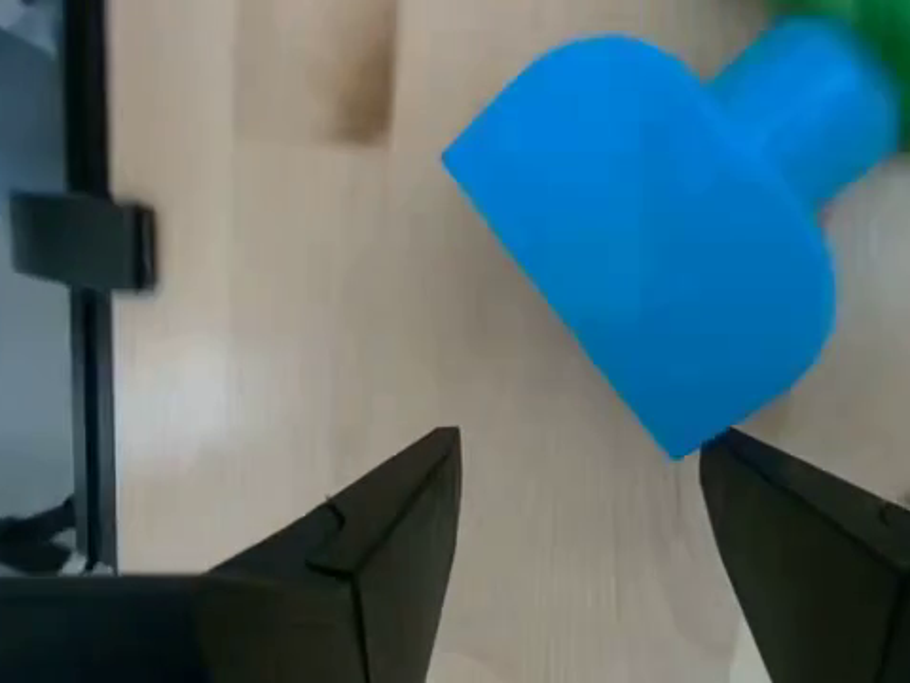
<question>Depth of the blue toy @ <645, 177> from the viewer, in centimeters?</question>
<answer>8.8 centimeters.</answer>
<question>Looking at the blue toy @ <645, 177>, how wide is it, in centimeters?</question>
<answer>5.7 centimeters.</answer>
